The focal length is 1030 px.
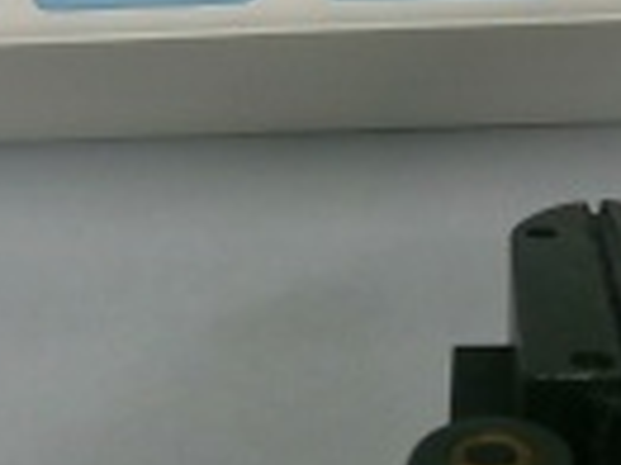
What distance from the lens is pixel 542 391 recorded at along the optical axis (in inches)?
3.09

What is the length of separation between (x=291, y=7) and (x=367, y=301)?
0.149 ft

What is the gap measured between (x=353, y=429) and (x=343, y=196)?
3.9 cm

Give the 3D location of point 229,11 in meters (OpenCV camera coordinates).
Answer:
(-0.011, -0.032, 0.152)

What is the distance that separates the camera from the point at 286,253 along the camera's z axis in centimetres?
16.6

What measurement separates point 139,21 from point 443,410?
0.233ft

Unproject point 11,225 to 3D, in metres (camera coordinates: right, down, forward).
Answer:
(-0.047, -0.001, 0.179)

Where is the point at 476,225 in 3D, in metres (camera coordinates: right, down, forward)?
(0.027, -0.001, 0.162)

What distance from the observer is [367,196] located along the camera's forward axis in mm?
168

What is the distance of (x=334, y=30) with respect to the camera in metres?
0.15

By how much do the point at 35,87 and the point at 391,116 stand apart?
0.05 metres

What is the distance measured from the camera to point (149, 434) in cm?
15.8

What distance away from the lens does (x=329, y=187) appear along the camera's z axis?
17.0 cm

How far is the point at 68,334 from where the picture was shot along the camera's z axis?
16.8cm

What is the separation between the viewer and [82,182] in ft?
0.59

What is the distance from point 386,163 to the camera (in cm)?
17.0

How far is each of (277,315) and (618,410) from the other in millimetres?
90

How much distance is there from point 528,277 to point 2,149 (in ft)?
0.39
